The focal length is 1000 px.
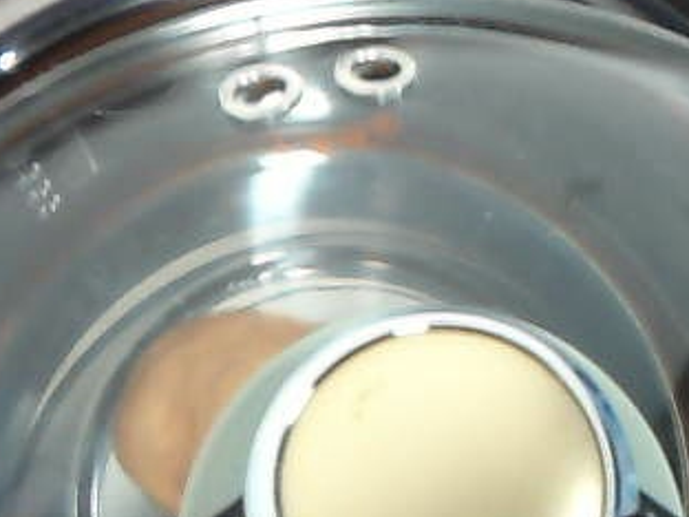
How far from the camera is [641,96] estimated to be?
0.178 m

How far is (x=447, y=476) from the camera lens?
0.347ft

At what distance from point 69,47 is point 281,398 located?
0.092 meters

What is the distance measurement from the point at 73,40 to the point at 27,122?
0.016 metres

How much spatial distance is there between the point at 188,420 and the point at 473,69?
80mm

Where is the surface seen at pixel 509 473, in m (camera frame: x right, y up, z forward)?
(0.018, -0.023, 0.105)

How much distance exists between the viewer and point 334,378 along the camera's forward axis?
110mm

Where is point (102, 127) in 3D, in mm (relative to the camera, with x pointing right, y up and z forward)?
(-41, 22, 178)

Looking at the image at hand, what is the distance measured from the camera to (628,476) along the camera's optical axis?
0.105 metres

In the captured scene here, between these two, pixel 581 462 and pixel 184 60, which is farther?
pixel 184 60

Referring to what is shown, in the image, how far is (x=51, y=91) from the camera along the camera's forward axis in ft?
0.578

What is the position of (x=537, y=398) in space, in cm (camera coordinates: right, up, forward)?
(2.1, -1.5, 10.8)

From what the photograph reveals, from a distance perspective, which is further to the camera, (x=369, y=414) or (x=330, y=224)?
(x=330, y=224)

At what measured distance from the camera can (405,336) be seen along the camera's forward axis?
0.112 m

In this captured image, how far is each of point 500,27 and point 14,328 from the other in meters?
0.100

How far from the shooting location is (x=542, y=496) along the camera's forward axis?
0.343 feet

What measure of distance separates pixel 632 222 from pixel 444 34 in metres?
0.048

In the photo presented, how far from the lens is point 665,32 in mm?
178

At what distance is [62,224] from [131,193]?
0.013m

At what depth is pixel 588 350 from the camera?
0.609 ft

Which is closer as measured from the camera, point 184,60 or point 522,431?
point 522,431
